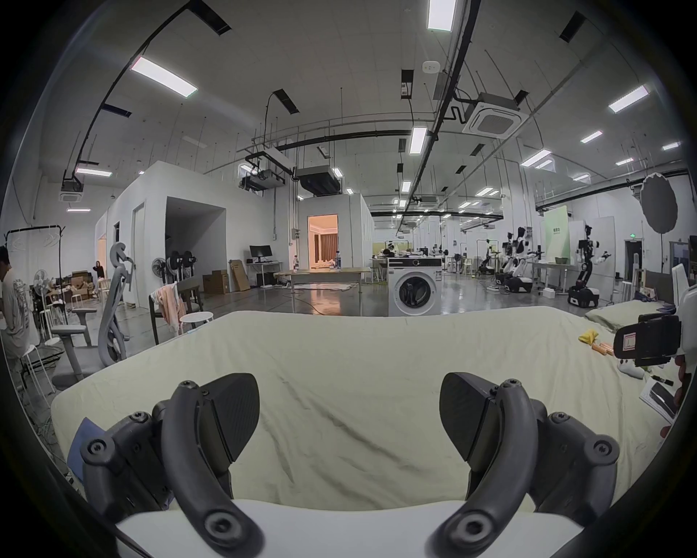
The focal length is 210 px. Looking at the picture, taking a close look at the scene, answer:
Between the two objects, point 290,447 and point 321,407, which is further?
point 321,407

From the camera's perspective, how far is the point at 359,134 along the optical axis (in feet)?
13.239

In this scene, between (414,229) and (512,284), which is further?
(414,229)

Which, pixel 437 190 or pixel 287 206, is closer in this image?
pixel 287 206

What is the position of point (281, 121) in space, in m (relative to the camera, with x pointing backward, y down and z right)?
(-5.017, -4.964, -2.141)

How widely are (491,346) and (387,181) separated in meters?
9.377

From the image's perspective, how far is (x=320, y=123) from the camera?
521.0 centimetres

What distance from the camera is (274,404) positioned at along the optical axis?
0.372 metres

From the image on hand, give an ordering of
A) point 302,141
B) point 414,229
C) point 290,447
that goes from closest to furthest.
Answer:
point 290,447, point 302,141, point 414,229

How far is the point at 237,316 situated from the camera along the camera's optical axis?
1.001 m

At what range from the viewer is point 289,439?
0.281 metres

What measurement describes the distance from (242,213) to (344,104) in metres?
4.391

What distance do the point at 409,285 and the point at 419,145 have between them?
3.731 meters

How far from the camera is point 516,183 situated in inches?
199.52

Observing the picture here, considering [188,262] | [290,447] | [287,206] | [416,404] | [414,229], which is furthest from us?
[414,229]

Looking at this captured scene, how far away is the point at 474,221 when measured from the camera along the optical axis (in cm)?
741.7

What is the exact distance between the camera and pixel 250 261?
229.61 inches

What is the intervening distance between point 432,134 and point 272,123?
4.798 meters

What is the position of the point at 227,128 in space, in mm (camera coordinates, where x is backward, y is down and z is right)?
(-4693, -4887, -3948)

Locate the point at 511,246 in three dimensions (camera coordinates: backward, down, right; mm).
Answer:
(-4544, -920, 4525)

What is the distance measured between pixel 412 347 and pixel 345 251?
6.659m

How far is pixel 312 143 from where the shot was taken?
14.029 feet

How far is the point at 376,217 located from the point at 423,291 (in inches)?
261.66
